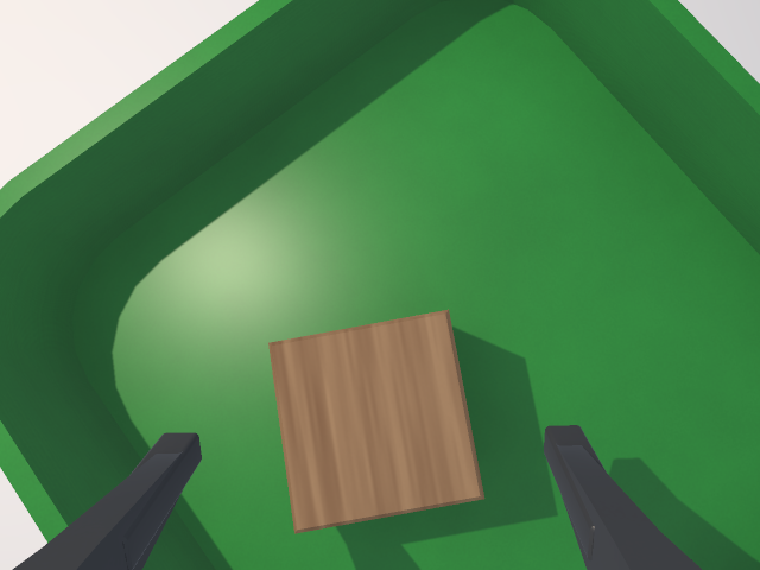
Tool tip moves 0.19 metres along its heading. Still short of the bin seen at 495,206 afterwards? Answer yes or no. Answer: no
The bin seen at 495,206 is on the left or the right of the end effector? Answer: right
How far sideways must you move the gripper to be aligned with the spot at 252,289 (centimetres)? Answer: left by 4.8 centimetres
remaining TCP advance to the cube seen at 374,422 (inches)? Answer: approx. 0.2 inches
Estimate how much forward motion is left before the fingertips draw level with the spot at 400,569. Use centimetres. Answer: approx. 2.8 centimetres
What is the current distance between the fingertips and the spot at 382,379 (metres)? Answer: approx. 0.016 metres
